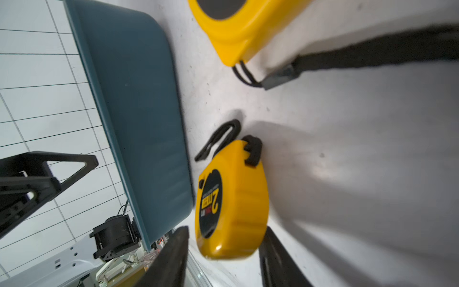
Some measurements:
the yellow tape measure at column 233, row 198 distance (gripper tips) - 4 cm
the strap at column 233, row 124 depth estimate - 10 cm
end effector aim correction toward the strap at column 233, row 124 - right: 1 cm; up: 5 cm
